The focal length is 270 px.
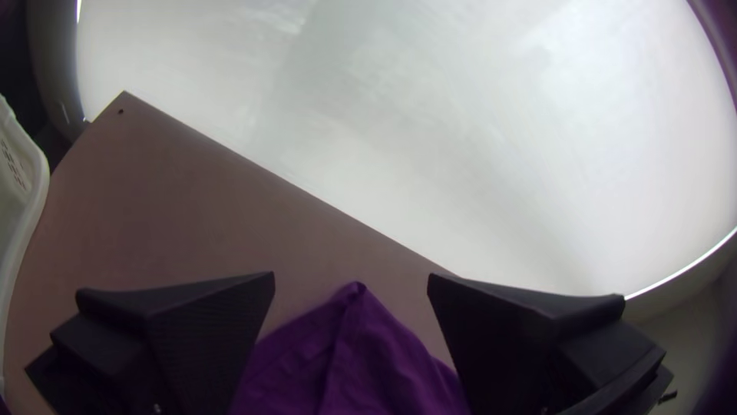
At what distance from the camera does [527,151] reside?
312 mm

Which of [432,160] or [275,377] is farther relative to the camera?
[432,160]

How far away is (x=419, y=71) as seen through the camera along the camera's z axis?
0.26 meters

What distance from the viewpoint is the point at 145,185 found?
0.19 metres

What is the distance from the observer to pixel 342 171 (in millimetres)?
413

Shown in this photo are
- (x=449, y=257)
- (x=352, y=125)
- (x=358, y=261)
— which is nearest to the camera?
(x=358, y=261)

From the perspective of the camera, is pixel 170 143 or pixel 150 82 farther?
pixel 150 82

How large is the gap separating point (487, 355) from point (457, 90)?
0.29m

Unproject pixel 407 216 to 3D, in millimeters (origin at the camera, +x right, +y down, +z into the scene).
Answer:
(104, 7, 475)

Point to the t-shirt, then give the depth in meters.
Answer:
(356, 353), 0.225 meters

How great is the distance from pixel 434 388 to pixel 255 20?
48.8 centimetres

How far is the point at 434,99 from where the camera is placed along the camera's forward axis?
0.947 feet

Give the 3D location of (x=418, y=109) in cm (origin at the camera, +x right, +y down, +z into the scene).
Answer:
(8.6, -12.8, 30.5)

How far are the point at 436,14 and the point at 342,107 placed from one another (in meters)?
0.17

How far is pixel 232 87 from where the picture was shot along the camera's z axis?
12.37 inches

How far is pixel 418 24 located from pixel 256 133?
273 millimetres

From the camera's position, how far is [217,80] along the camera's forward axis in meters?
0.30

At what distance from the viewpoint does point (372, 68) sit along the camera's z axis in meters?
0.27
